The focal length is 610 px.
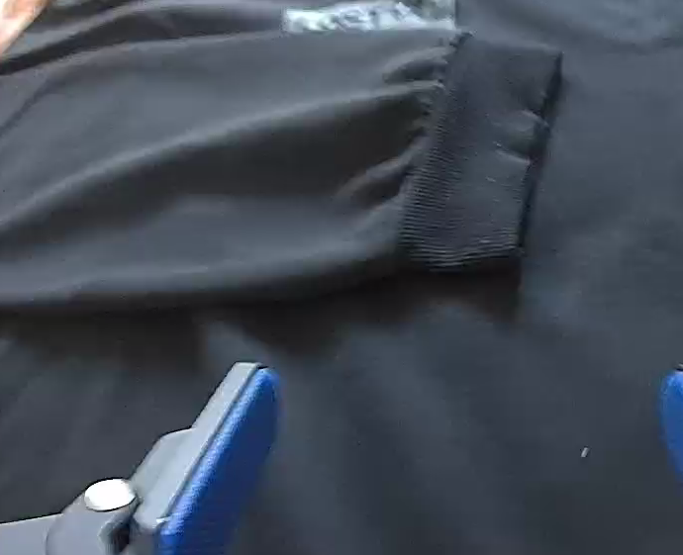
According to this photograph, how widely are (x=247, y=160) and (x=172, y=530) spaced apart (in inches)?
9.27

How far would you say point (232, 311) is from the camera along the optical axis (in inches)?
11.19

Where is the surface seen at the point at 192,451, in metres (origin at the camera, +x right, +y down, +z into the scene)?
(-0.025, 0.028, 0.099)

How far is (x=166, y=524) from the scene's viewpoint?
0.274 feet

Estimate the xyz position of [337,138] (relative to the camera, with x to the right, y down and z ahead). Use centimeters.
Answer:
(-0.3, -6.4, 28.6)

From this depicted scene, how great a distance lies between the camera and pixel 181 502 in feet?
0.289

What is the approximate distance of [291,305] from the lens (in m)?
0.277

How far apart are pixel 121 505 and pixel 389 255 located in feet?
0.602

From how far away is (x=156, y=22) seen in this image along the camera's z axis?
15.26 inches

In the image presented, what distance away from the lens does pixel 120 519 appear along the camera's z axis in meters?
0.084

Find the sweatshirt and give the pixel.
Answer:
(477, 339)

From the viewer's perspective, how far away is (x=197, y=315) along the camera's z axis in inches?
11.37

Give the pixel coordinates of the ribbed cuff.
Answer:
[487, 151]

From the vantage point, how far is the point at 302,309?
0.899 feet
